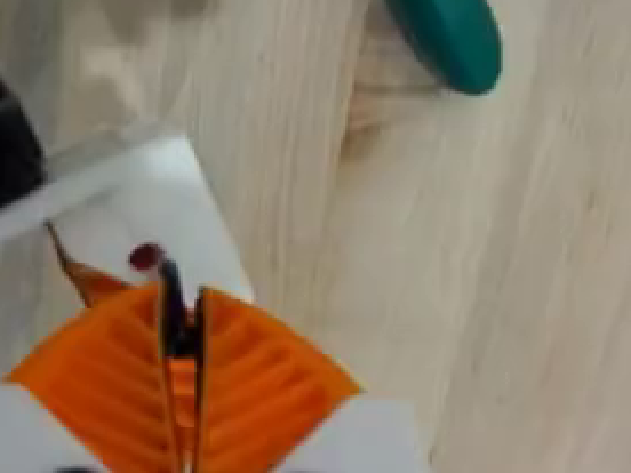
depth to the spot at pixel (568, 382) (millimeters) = 510
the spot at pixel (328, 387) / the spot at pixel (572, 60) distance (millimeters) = 328
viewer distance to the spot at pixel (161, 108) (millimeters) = 378
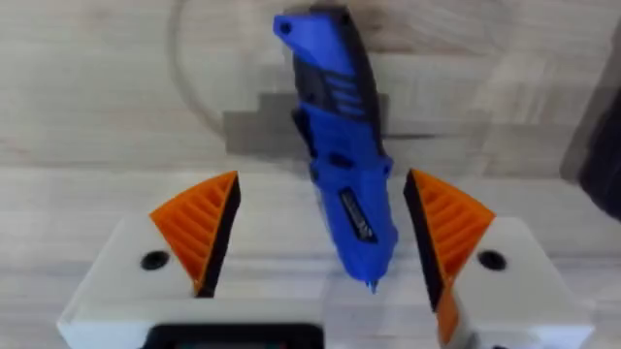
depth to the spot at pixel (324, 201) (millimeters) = 251
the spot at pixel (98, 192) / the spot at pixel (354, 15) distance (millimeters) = 234
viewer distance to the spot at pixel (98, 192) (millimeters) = 280
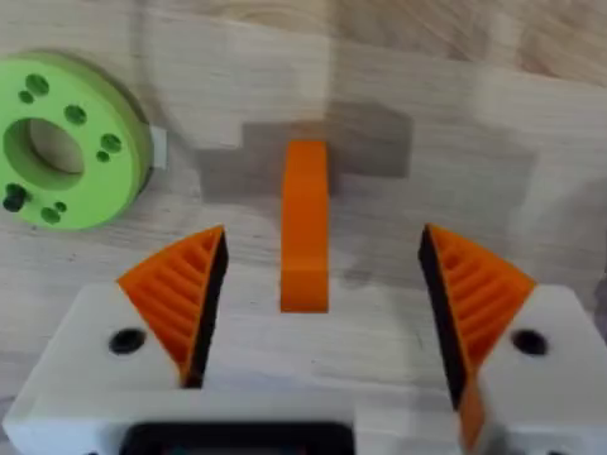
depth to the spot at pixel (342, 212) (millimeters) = 262
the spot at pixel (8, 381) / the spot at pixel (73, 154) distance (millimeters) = 204
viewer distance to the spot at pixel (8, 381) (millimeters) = 345
